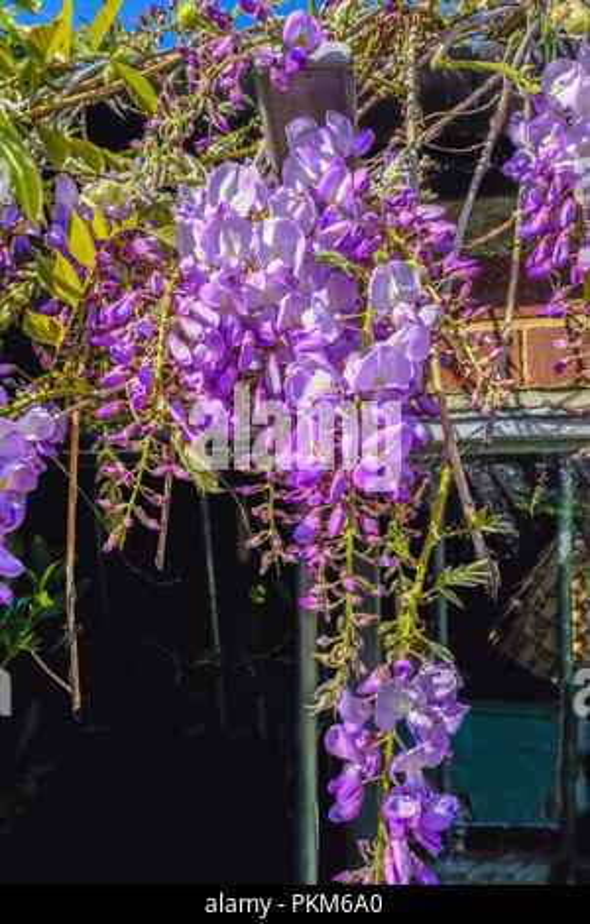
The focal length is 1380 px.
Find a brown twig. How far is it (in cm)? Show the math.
Pixel: (69, 569)
Opposite edges: (73, 714), (77, 411)
Span in the image = sqrt((77 - 73)^2 + (714 - 411)^2) = 303 px
Real span: about 25.1 cm
Distance = focal length * real span / span in the image = 1380 * 25.1 / 303 = 114.3 cm
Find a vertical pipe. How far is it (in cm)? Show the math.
Pixel: (278, 113)
Opposite edges: (307, 879), (325, 42)
Span in the image = sqrt((325 - 307)^2 + (879 - 42)^2) = 837 px
Real span: about 69.6 cm
Distance = focal length * real span / span in the image = 1380 * 69.6 / 837 = 114.8 cm
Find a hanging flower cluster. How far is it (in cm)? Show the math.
Pixel: (398, 765)
Opposite edges: (388, 883), (406, 659)
Span in the image = sqrt((406 - 388)^2 + (883 - 659)^2) = 225 px
Real span: about 18.3 cm
Distance = focal length * real span / span in the image = 1380 * 18.3 / 225 = 112.2 cm
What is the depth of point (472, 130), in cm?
142.0
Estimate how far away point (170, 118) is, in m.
1.21
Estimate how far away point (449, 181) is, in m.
1.51
